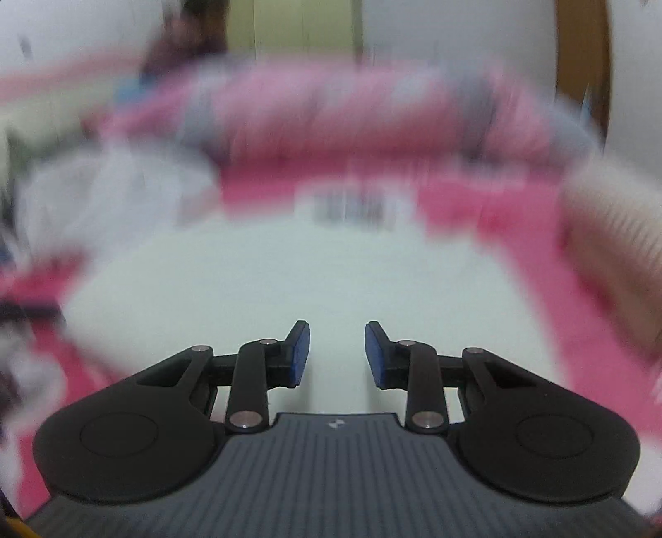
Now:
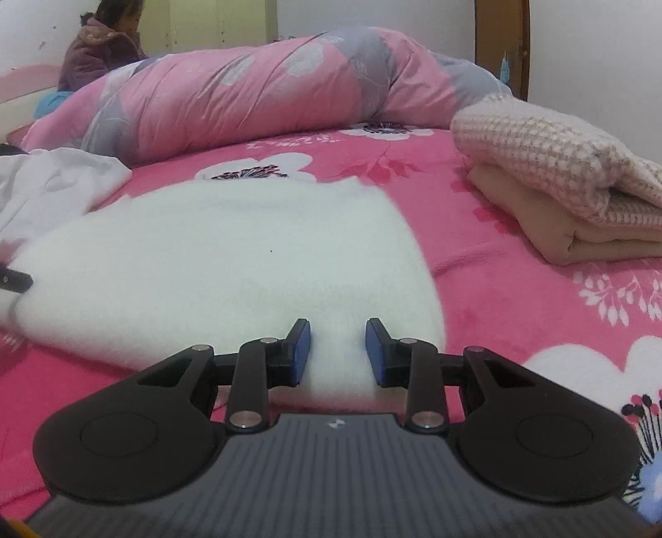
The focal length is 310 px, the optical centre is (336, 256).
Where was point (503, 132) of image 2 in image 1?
[614, 221]
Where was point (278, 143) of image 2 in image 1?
[377, 175]
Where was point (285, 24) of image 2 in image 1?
[371, 36]
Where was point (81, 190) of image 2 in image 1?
[167, 200]
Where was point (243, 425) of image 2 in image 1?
on the gripper
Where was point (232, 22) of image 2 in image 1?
[318, 29]
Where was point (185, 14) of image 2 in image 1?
[269, 16]
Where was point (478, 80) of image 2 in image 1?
[572, 126]
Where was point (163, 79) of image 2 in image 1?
[259, 91]
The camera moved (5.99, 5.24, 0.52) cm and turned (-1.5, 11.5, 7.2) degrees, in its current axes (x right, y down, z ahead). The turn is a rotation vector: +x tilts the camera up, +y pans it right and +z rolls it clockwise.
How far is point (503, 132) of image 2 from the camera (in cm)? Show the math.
Same point in image 1: (614, 221)
Lens distortion: too large to triangulate
Depth ≈ 26.9 cm
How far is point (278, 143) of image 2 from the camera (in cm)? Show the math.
Same point in image 1: (377, 175)
Lens distortion: too large to triangulate
Depth ≈ 61.0 cm
